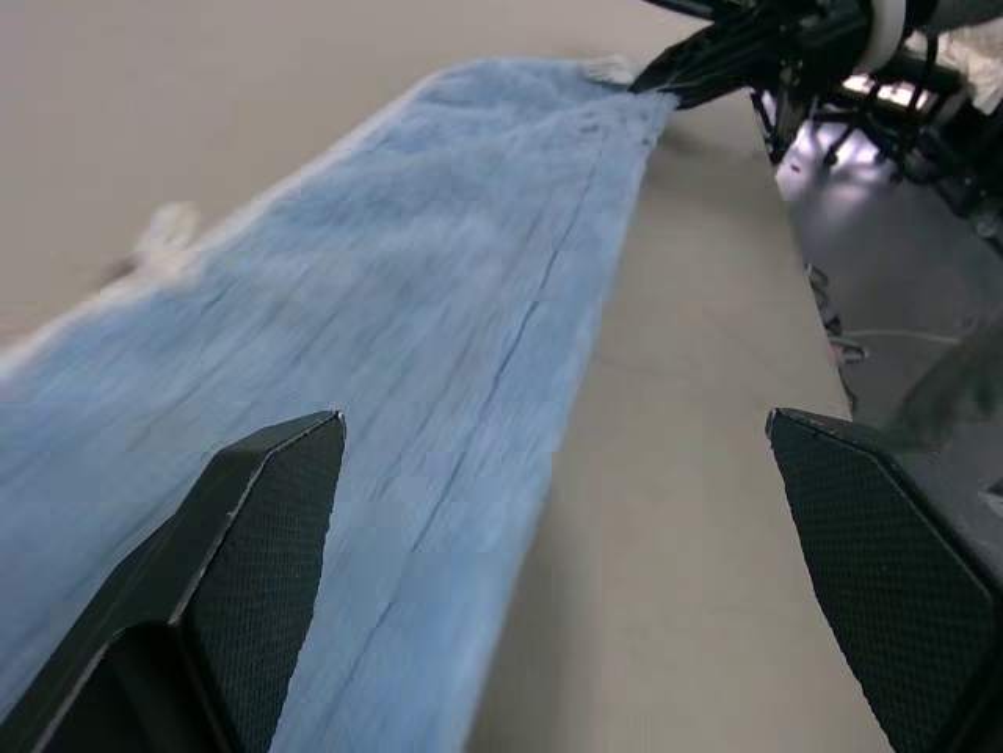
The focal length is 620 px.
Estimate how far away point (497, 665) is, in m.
0.114
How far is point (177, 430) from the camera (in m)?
0.130
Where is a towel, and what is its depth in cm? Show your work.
Location: (392, 347)
Edges: (65, 315), (550, 475)
Size in pixels = √((550 − 65)² + (475 − 315)²) = 511 px
Actual size ≈ 12.4 cm
Distance = focal length × actual size / size in pixels = 620 × 12.4 / 511 = 15.0 cm
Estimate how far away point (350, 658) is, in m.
0.105
